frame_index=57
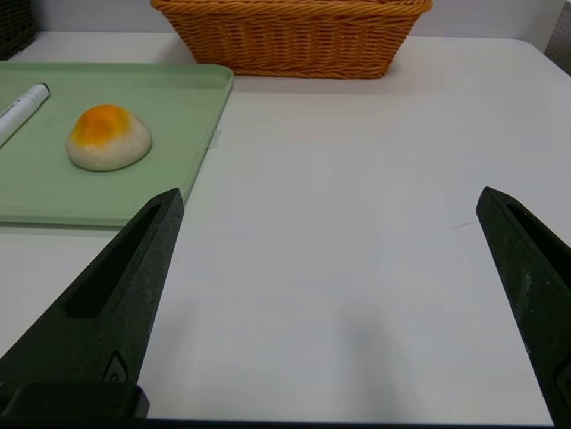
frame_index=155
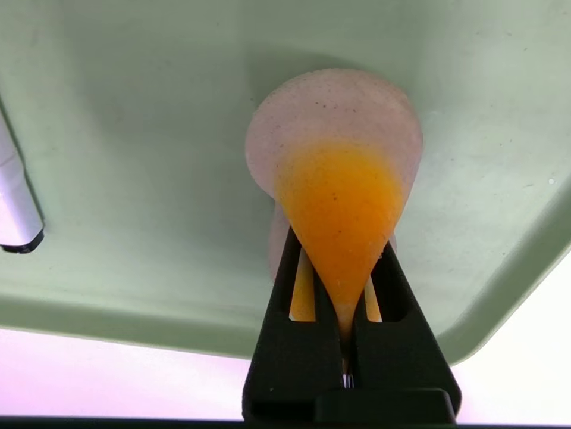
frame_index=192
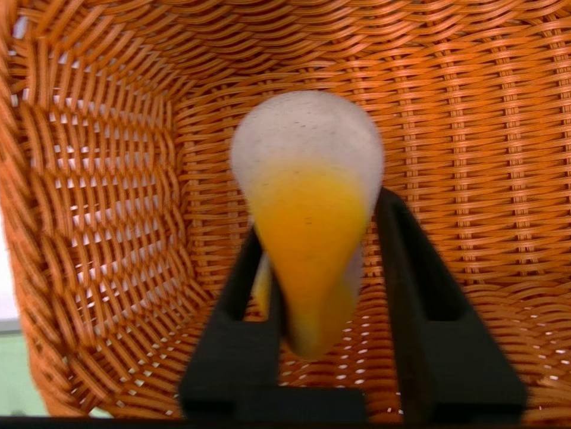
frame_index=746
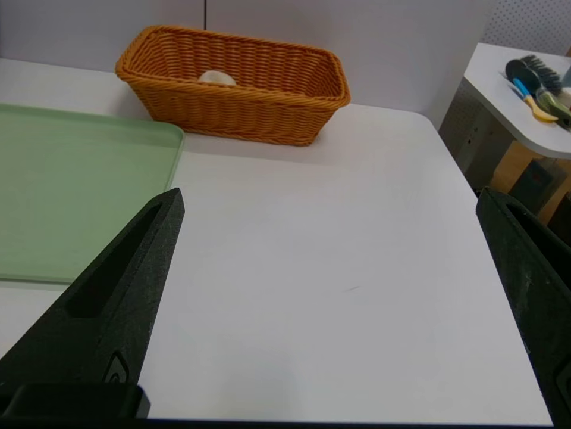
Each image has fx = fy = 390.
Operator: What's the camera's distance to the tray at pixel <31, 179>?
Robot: Approx. 0.415 metres
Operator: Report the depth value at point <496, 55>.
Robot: Approx. 1.044 metres
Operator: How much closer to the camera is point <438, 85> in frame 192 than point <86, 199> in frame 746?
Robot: 0.218 metres
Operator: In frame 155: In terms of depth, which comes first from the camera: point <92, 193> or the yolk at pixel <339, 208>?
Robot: The yolk at pixel <339, 208>
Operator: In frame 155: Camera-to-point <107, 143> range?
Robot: Approx. 0.124 metres
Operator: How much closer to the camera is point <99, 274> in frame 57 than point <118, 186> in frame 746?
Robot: 0.342 metres
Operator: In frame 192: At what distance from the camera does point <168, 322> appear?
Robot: Approx. 0.198 metres
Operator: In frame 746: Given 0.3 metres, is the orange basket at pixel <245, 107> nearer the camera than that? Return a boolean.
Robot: False
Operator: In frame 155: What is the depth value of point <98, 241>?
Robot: Approx. 0.150 metres
